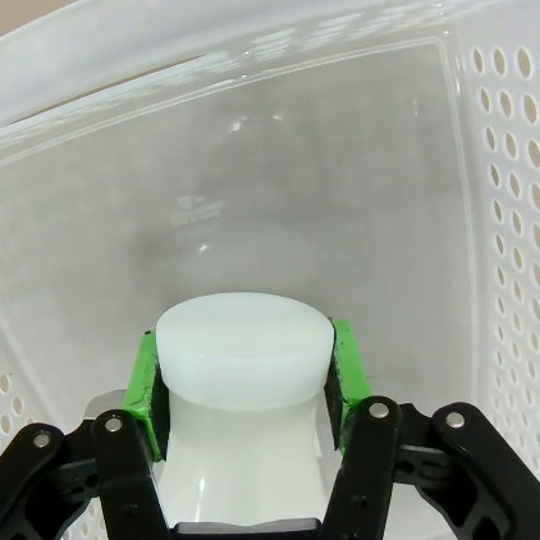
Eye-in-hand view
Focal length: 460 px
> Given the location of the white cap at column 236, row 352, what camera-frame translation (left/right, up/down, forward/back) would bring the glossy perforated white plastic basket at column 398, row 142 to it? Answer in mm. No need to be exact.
Left: 52 mm, down: 64 mm, back: 12 mm
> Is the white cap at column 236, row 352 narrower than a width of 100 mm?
Yep
